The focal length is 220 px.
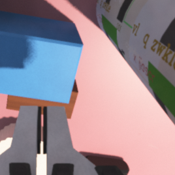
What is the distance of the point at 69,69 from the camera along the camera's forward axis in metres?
0.125

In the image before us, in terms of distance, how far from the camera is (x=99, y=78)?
189 mm

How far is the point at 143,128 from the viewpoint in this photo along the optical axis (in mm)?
222

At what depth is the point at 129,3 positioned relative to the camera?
10.0 cm

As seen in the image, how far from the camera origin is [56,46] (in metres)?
0.117

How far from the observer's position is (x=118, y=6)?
111mm

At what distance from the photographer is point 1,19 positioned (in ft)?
0.424

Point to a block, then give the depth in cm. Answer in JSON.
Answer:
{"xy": [8, 53], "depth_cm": 11.5}

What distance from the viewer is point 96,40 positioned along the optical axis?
6.77 inches
